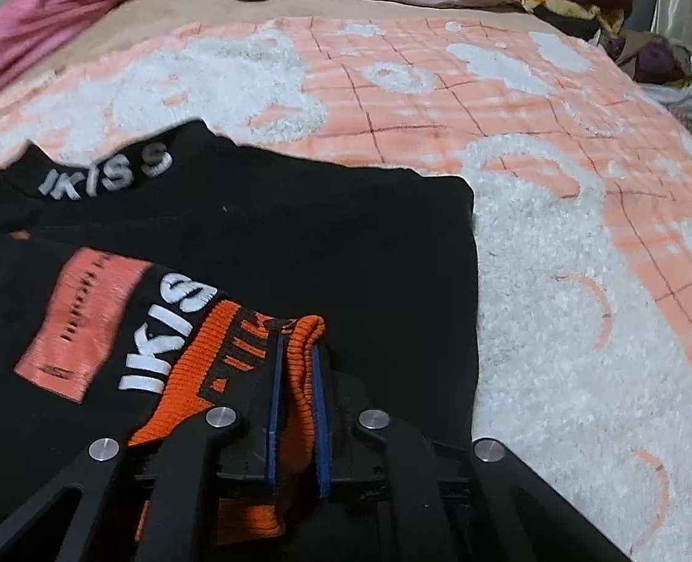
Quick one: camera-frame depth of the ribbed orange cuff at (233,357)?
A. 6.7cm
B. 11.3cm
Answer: B
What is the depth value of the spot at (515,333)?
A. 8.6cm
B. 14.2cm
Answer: B
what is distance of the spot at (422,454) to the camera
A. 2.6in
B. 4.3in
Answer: A
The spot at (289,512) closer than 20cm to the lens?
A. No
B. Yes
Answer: B
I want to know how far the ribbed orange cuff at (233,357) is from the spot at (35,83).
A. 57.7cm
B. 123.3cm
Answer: A
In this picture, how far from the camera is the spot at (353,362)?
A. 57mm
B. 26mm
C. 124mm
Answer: C
